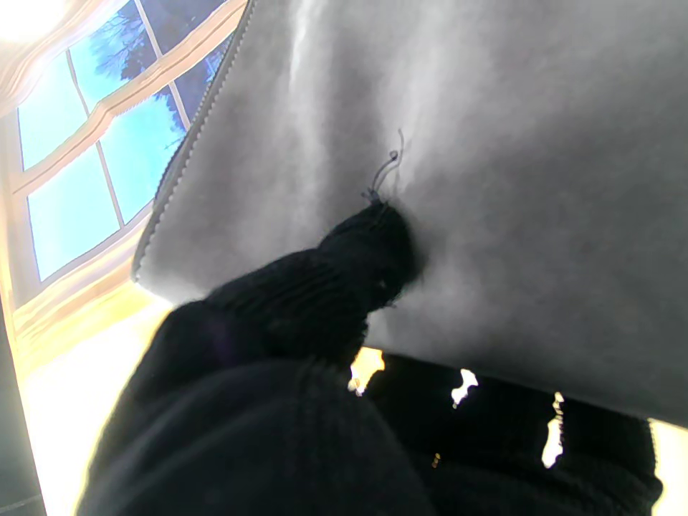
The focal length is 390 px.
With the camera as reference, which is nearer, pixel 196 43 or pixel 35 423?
pixel 35 423

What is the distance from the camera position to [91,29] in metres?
0.897

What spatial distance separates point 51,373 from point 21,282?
0.719ft

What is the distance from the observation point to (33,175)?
34.10 inches

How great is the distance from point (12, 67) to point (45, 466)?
930 mm

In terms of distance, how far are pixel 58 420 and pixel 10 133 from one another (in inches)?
26.88

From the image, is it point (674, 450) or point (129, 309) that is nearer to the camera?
point (674, 450)

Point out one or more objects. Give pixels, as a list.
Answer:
- grey fabric (549,179)

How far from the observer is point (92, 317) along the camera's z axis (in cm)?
71.1

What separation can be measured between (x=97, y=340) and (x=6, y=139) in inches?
23.38

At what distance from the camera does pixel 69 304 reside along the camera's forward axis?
737mm

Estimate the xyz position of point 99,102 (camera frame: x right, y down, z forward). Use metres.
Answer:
(-0.510, -0.325, 0.836)

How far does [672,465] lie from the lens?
0.439 m

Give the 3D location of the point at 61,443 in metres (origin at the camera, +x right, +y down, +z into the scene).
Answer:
(-0.465, 0.307, 0.657)

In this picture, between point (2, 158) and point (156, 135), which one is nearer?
point (156, 135)

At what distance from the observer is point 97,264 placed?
0.738 metres

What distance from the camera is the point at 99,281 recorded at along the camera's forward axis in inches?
28.58

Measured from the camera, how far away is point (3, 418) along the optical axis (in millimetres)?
2078
